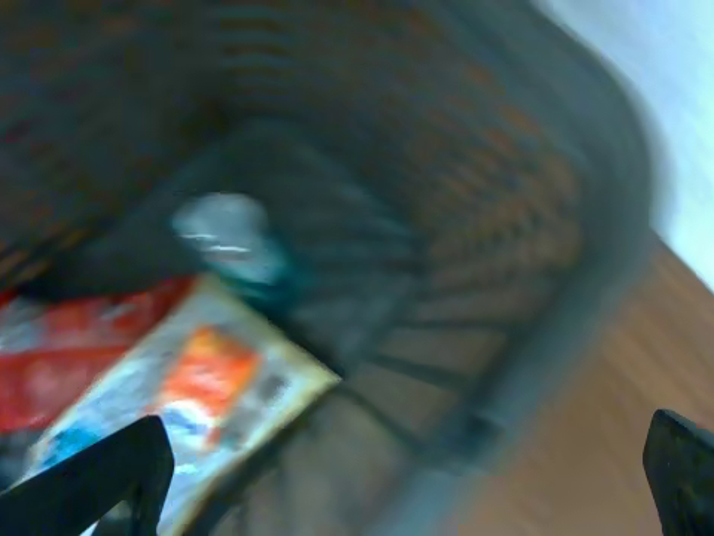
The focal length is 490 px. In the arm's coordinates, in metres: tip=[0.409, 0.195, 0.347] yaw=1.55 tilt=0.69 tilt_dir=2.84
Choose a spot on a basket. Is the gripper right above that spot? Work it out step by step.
Basket: pixel (426, 131)
Spot straight below the gripper: (324, 385)
Error right in the image ≈ 0.052 m
Error up in the image ≈ 0.167 m
Image right, in the arm's axes = (cos(yaw), sin(yaw)) = (cos(1.55), sin(1.55)) = (0.021, 1.000)
Image up, in the arm's axes = (-sin(yaw), cos(yaw)) = (-1.000, 0.021)
Move = error right · image right + error up · image up = 0.052 · (0.021, 1.000) + 0.167 · (-1.000, 0.021) = (-0.166, 0.056) m
Goal = tip + move = (0.409, 0.195) + (-0.166, 0.056) = (0.243, 0.251) m
Length of the move = √((-0.166)² + 0.056²) = 0.175 m
Lined up (within 0.02 m)? 0.175 ≥ 0.02, so no
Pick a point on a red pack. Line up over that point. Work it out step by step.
Red pack: pixel (45, 347)
Spot straight below the gripper: (324, 385)
Error right in the image ≈ -0.196 m
Error up in the image ≈ 0.025 m
Image right, in the arm's axes = (cos(yaw), sin(yaw)) = (cos(1.55), sin(1.55)) = (0.021, 1.000)
Image up, in the arm's axes = (-sin(yaw), cos(yaw)) = (-1.000, 0.021)
Move = error right · image right + error up · image up = -0.196 · (0.021, 1.000) + 0.025 · (-1.000, 0.021) = (-0.029, -0.195) m
Goal = tip + move = (0.409, 0.195) + (-0.029, -0.195) = (0.380, 0.000) m
Length of the move = √((-0.029)² + (-0.195)²) = 0.197 m
Lined up before moving (within 0.02 m)? 0.197 ≥ 0.02, so no
